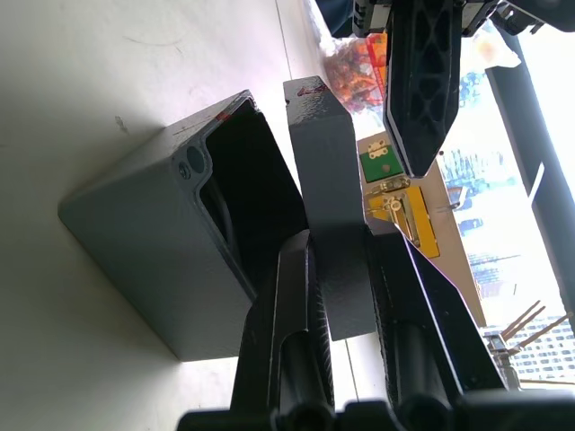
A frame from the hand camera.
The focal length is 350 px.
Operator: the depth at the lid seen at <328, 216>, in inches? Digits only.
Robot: 3.5
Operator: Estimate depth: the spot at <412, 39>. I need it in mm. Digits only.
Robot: 134
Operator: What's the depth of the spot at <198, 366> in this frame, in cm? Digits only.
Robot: 13.0
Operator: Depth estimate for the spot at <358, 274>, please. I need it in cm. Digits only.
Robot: 9.5
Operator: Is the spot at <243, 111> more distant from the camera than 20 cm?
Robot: no
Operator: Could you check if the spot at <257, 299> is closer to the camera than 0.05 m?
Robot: no
